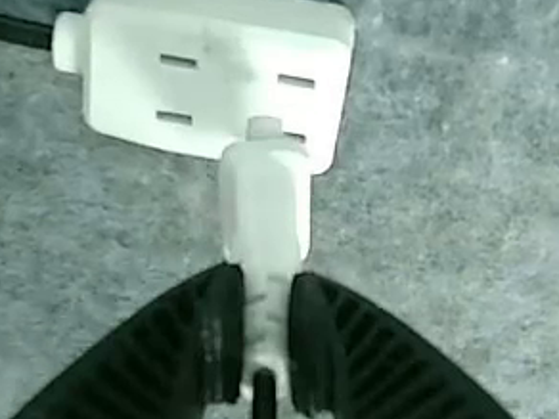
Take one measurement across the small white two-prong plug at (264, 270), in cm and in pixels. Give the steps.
Actual span ≈ 3.5 cm
Edge pixels: (264, 138), (264, 368)
Apparent span = 368 - 138 = 230 px
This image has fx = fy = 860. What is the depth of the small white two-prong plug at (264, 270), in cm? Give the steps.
Distance from the camera = focal length * actual span / apparent span = 860 * 3.5 / 230 = 13.1 cm
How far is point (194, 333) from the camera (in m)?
0.111
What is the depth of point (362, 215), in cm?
19.1
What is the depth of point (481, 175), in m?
0.185
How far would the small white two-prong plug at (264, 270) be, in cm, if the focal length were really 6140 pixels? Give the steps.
Distance from the camera = focal length * actual span / apparent span = 6140 * 3.5 / 230 = 93.4 cm
